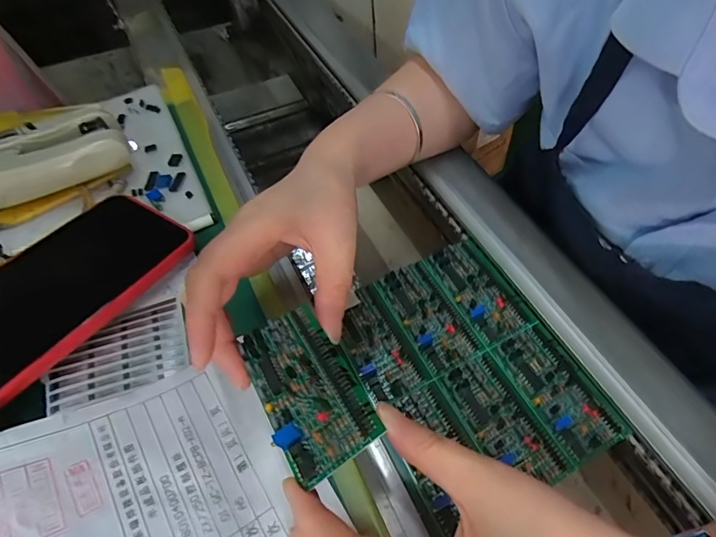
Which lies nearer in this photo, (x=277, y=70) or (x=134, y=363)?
(x=134, y=363)

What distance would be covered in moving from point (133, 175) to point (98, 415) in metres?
0.195

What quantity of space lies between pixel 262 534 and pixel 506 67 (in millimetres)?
291

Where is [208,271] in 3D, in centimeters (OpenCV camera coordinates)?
(-6.4, 0.2, 20.3)

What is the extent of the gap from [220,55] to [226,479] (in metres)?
0.643

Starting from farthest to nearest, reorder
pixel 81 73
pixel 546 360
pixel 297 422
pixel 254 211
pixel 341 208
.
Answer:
pixel 81 73
pixel 546 360
pixel 341 208
pixel 254 211
pixel 297 422

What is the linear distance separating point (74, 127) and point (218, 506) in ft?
0.971

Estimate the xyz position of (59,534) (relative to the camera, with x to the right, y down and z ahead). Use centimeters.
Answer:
(-13.2, 11.9, 21.7)

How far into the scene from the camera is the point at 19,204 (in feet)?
1.164

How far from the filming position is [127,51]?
2.149 feet

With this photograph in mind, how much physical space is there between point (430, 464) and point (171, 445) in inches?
5.85

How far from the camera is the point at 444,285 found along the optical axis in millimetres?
316

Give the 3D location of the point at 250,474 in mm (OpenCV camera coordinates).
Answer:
(-56, 108, 246)

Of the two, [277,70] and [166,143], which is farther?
[277,70]

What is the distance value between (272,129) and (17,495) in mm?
459

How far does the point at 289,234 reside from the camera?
232 mm

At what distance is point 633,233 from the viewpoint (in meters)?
0.237

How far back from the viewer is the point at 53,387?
27.7 centimetres

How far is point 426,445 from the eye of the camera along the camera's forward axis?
18.2 cm

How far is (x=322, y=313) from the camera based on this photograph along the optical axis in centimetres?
22.9

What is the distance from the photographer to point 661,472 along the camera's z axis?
23.5 cm

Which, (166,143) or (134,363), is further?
(166,143)

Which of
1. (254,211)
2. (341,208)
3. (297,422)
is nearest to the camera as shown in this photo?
(297,422)
